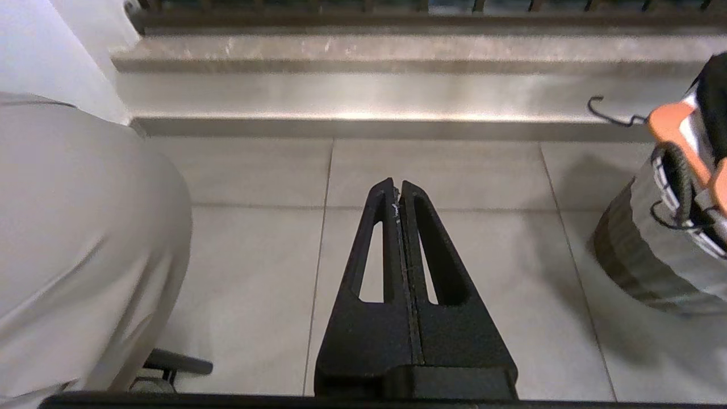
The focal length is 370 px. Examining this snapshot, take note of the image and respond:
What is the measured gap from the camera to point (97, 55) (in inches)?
35.78

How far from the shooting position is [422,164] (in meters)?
1.033

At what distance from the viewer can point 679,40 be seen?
0.862 metres

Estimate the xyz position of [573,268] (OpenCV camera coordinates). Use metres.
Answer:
(0.479, 0.146, 0.853)

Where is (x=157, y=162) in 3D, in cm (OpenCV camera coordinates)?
(-14.5, -3.0, 25.6)

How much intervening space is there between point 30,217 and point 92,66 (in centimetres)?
96.4

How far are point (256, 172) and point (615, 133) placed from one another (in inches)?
39.55

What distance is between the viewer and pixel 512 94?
95.7cm

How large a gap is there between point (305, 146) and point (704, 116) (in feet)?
2.855

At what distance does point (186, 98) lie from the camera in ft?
3.318

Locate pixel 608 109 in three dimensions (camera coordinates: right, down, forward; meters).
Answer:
(0.640, -0.255, 0.977)

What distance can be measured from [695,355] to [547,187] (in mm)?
464

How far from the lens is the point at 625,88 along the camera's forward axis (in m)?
0.925

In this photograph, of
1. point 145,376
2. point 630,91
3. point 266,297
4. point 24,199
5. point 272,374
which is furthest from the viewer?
point 630,91

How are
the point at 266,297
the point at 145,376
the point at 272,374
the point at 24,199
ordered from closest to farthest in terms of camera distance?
1. the point at 24,199
2. the point at 145,376
3. the point at 272,374
4. the point at 266,297

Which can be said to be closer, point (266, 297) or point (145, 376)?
point (145, 376)

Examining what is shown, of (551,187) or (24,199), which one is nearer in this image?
(24,199)

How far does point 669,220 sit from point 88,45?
4.119 ft

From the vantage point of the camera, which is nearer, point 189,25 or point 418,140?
point 189,25

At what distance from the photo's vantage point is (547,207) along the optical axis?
944 millimetres

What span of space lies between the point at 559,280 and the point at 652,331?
200mm

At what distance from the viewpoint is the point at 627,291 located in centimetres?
80.5

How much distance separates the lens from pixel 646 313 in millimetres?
794
